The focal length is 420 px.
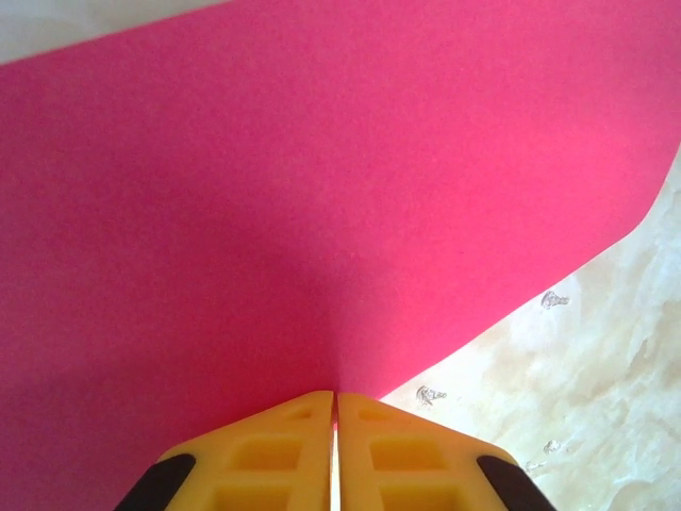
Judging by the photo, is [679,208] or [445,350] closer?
[445,350]

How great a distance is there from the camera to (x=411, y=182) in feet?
0.32

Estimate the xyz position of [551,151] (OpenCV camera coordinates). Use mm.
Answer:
(61, -30, 116)

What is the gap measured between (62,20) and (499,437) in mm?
167

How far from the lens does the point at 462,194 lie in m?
0.11

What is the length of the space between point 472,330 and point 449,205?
0.04m

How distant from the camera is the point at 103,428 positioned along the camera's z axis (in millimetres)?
85

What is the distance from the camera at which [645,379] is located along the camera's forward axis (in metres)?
0.19

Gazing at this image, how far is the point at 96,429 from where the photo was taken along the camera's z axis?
0.08 metres

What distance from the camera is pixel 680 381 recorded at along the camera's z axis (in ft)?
0.67

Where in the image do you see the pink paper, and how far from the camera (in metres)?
(319, 191), 0.089 metres

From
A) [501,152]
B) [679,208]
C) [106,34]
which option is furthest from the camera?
[679,208]

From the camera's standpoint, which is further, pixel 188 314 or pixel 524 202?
pixel 524 202

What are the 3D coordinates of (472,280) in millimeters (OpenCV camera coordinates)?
(39, 6, 118)

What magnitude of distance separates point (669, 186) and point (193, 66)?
0.532ft

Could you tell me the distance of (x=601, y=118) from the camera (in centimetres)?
12.1

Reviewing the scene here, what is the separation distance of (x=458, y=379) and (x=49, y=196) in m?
0.12

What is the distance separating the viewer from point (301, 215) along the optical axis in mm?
89
